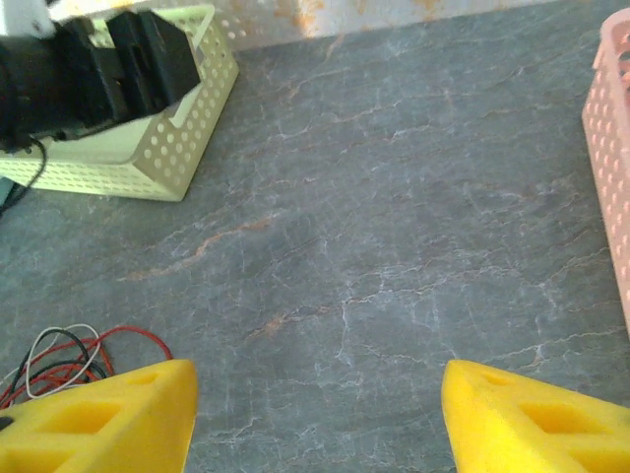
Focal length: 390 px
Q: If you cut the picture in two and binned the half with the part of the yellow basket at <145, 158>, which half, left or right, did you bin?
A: left
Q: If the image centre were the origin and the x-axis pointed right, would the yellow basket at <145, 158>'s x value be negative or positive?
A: negative
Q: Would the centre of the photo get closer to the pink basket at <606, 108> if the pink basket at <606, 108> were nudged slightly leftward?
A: yes
